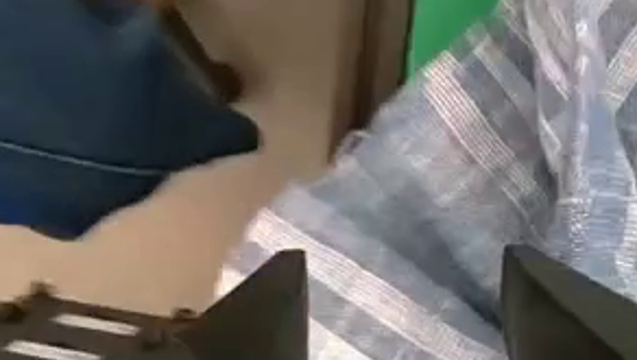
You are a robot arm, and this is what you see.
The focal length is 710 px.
Can you tell me which is farther away, the spot at (609, 295) or the spot at (86, 286)?
(A) the spot at (86, 286)
(B) the spot at (609, 295)
=> A
Can you tell me which is farther away, the spot at (254, 94) or the spot at (485, 92)?
(A) the spot at (254, 94)
(B) the spot at (485, 92)
=> A
Can you tell me which is farther away, the spot at (511, 18) or the spot at (302, 282)?
(A) the spot at (302, 282)
(B) the spot at (511, 18)
=> B
Estimate the camera's range to the spot at (123, 286).
(A) 25.7 centimetres
(B) 55.3 centimetres
(C) 119.0 centimetres
=> C
Straight-line distance, the spot at (609, 295) to the spot at (86, 286)?
(A) 67.4 centimetres
(B) 392.3 centimetres
(C) 121.3 centimetres
(D) 218.1 centimetres
=> C
how far the spot at (254, 94) from the spot at (511, 18)
(A) 96.5 centimetres
(B) 50.3 centimetres
=> A
